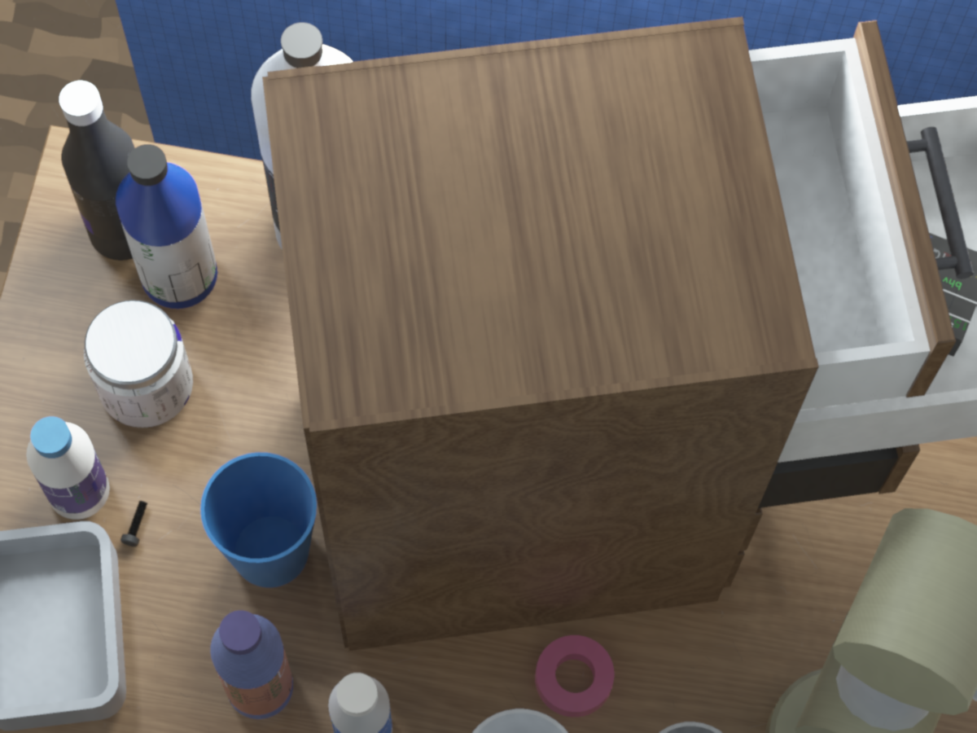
Is point [491, 507] farther from the camera than point [273, 476], or is it the other way around?
Answer:
Point [273, 476].
Is point [602, 27] farther from the camera than the bottle at [95, 167], or is it the other way around?
Answer:
Point [602, 27].
Is the cup at [260, 516] farther from the camera than point [13, 208], or is it the other way around?
Answer:
Point [13, 208].
Is point [646, 379] farther from the camera than point [852, 489], or is it the other way around?
Answer:
Point [852, 489].
Find the distance between point [873, 233] and the camera.
Answer:
Around 1.33 meters.
